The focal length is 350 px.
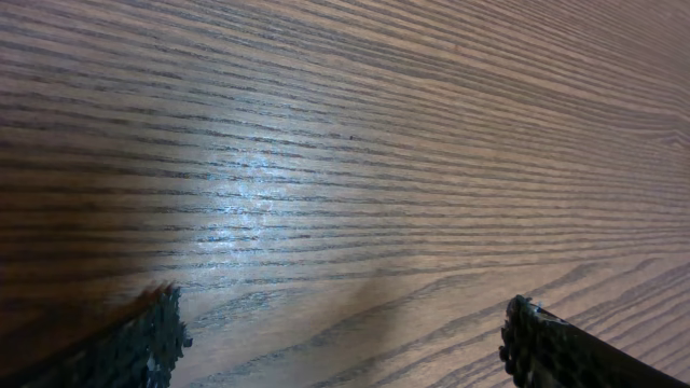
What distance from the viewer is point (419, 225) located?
14.2 centimetres

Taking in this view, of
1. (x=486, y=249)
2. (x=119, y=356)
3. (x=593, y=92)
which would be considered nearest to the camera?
(x=119, y=356)

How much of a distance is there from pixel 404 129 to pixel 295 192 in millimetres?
52

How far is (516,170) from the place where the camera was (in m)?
0.17

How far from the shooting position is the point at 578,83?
7.79 inches

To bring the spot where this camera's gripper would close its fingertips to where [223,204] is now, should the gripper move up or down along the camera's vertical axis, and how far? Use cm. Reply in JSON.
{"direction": "up", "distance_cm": 3.1}

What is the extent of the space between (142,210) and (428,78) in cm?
11.7

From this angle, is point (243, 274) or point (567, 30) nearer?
point (243, 274)

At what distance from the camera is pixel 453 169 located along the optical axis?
151 millimetres

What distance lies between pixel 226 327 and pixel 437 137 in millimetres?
107

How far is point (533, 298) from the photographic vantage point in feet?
0.56

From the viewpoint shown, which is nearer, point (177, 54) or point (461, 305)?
point (177, 54)

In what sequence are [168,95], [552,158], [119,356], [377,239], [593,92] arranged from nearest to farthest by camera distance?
[119,356], [168,95], [377,239], [552,158], [593,92]

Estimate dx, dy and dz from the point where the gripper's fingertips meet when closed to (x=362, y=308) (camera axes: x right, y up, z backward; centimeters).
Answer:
(0.7, -0.8, -3.3)

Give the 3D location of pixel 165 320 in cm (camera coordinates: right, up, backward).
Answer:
(-4.6, -3.2, -8.9)

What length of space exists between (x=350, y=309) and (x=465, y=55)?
120 mm

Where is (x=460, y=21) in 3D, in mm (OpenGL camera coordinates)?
(52, 78, -157)

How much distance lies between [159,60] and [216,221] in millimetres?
49

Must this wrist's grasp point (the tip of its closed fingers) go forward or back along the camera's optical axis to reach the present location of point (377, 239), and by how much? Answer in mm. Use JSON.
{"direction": "forward", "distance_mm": 37}

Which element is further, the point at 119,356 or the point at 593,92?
the point at 593,92

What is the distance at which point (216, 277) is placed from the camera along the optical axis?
0.10m

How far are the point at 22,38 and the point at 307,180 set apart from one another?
83mm

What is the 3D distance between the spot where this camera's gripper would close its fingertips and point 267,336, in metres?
0.03

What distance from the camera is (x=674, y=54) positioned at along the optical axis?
0.26 metres

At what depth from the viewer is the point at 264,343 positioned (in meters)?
0.11

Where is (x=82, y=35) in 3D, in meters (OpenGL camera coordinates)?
(-0.070, 0.043, -0.092)

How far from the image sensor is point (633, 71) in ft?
0.75
